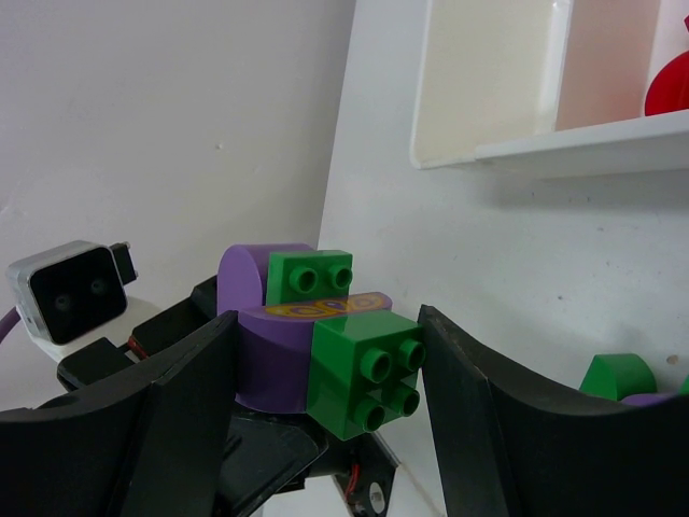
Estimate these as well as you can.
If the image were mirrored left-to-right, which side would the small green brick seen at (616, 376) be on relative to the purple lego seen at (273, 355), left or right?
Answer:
left
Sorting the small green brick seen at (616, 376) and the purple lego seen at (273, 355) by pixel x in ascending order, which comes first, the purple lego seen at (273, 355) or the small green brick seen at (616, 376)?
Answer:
the purple lego
